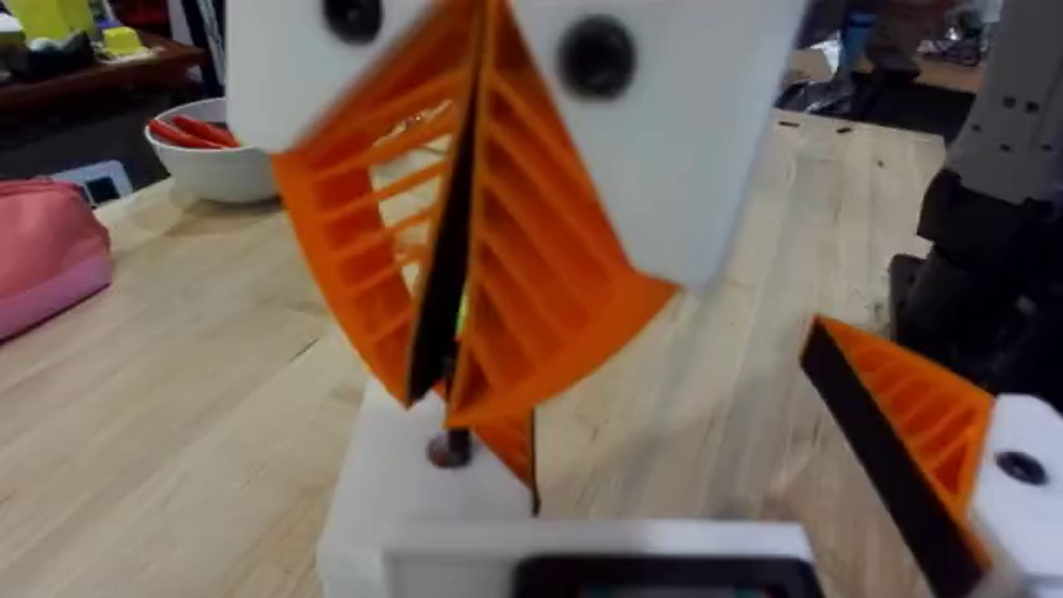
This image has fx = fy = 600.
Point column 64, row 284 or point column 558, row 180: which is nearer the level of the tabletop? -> Point column 64, row 284.
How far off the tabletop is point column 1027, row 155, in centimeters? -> 15.6 centimeters.
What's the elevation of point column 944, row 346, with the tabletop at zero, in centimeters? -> 1.5 centimeters.
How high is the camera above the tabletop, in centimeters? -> 28.4 centimeters.
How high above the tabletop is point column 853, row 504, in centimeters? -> 0.0 centimeters.
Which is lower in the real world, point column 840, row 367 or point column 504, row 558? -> Point column 840, row 367.
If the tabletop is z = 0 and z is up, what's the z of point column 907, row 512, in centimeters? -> 16.1 centimeters.
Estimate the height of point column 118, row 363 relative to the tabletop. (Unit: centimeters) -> 0.0 centimeters.
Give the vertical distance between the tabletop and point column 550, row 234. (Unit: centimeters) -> 23.7 centimeters.
